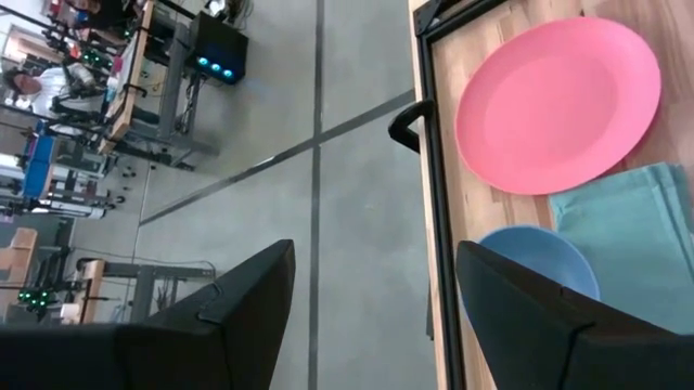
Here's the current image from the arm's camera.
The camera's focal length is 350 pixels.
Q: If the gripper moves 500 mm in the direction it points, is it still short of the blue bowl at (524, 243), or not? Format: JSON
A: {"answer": false}
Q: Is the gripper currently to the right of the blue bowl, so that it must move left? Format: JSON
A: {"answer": false}
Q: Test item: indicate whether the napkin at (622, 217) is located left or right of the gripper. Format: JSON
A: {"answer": "right"}
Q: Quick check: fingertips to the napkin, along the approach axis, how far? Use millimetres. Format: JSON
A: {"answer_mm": 271}
